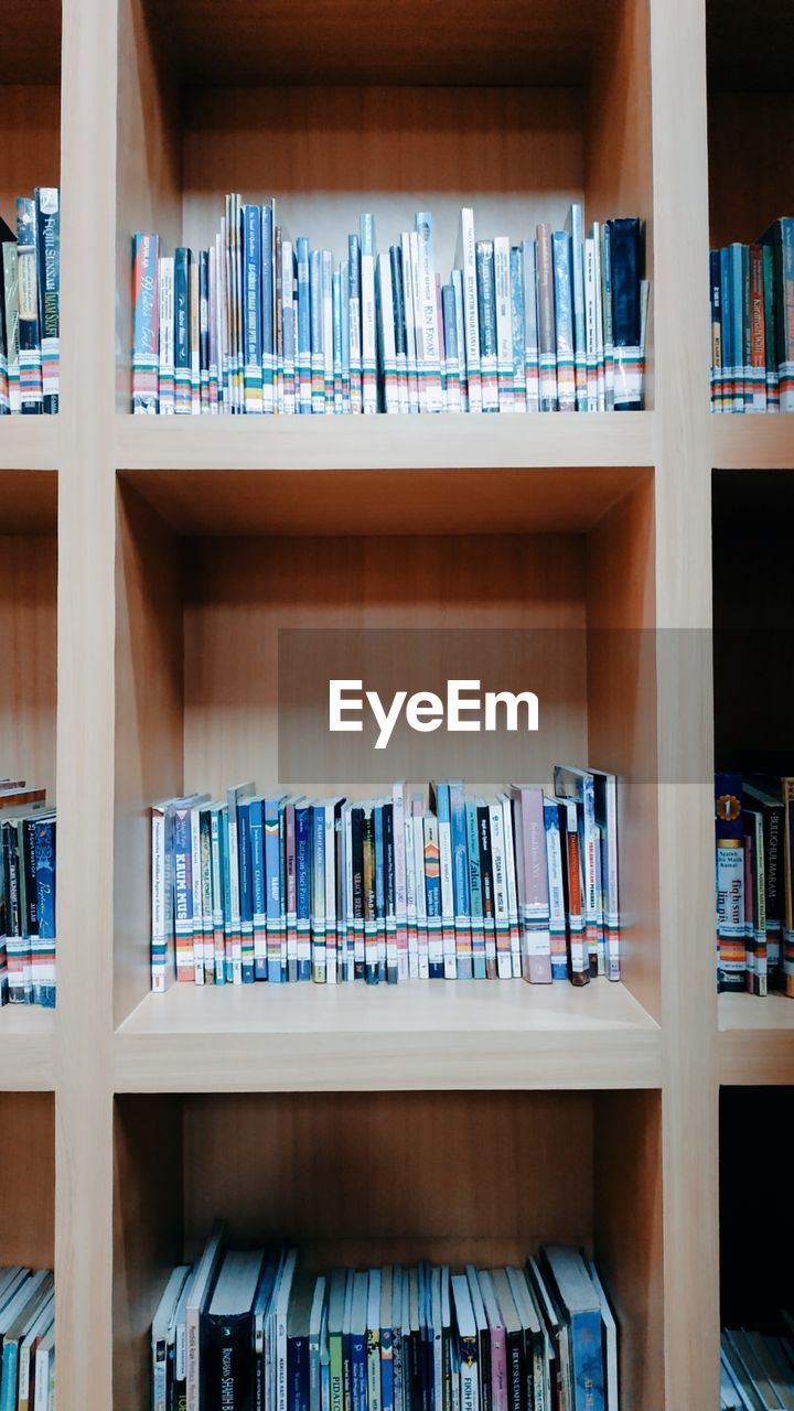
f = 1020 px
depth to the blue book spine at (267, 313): 1.10 meters.
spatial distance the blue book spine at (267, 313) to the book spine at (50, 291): 0.23 meters.
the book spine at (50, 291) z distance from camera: 1.07 meters.
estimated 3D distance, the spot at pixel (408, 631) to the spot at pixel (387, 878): 0.34 meters.
